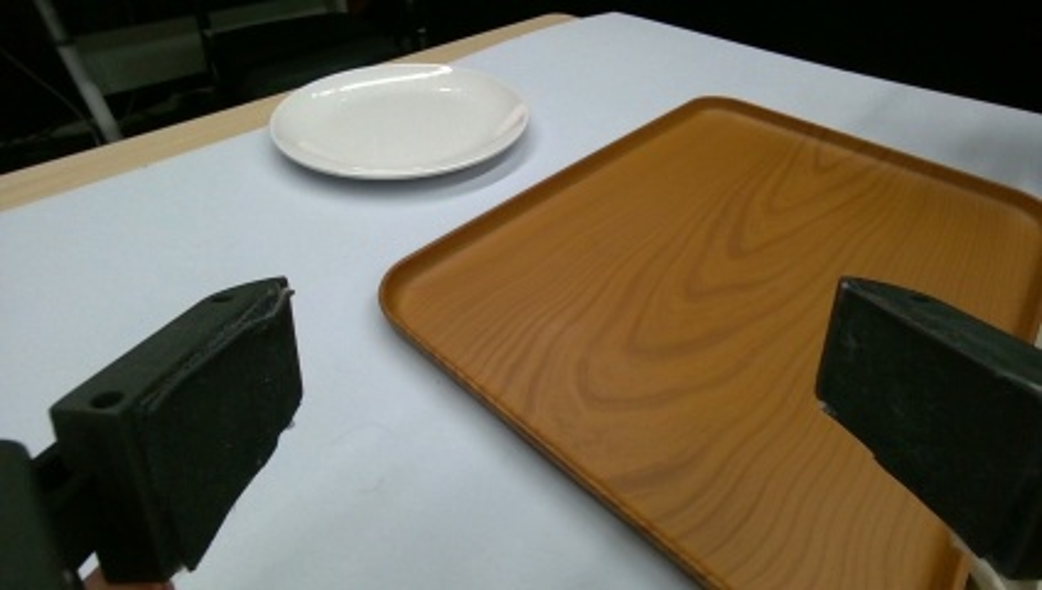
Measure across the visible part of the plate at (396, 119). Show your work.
Physical size ≈ 19.8 cm
Edges: (271, 121), (527, 121)
Size in the image = 527 − 271 = 256 px
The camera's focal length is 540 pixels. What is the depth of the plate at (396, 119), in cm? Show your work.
Distance = focal length × physical size / size in the image = 540 × 19.8 / 256 = 41.8 cm
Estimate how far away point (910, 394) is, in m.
0.075
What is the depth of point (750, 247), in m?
0.326
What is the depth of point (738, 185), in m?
0.379
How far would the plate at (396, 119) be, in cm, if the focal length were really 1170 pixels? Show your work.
Distance = focal length × physical size / size in the image = 1170 × 19.8 / 256 = 90.5 cm
